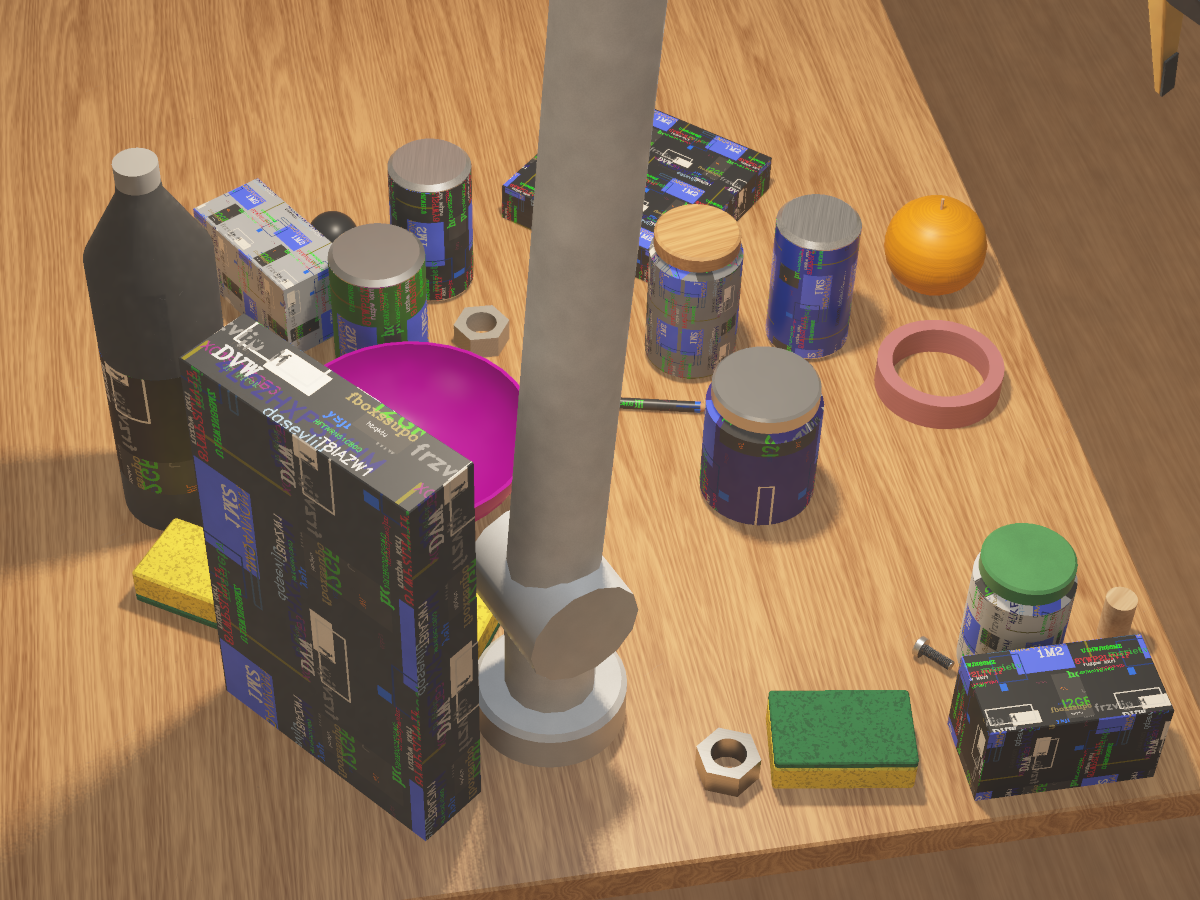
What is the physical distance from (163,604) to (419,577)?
0.375 metres

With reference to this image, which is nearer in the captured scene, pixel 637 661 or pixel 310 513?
pixel 310 513

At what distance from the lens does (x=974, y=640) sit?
1.619 m

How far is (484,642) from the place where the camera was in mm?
1649

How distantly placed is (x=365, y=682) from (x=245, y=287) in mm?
496

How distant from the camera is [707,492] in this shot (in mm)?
1752

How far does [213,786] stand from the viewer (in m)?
1.575

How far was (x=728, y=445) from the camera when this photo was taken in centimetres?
169.7

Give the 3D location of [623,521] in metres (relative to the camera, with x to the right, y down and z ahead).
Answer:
(0.017, 0.053, 1.751)

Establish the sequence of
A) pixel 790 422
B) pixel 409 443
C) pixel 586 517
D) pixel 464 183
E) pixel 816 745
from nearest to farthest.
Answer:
pixel 409 443
pixel 586 517
pixel 816 745
pixel 790 422
pixel 464 183

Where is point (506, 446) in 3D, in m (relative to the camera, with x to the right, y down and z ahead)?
(-0.070, -0.003, 1.772)

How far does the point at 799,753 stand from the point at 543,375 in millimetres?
354

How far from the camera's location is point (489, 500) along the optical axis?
1.685 meters

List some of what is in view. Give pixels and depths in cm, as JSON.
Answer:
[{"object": "can", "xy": [435, 210], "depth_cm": 184.3}]

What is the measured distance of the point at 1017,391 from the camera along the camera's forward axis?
185.8 cm

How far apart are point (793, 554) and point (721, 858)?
27.5 cm

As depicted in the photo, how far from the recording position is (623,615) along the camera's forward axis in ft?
4.990

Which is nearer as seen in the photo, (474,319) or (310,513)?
(310,513)
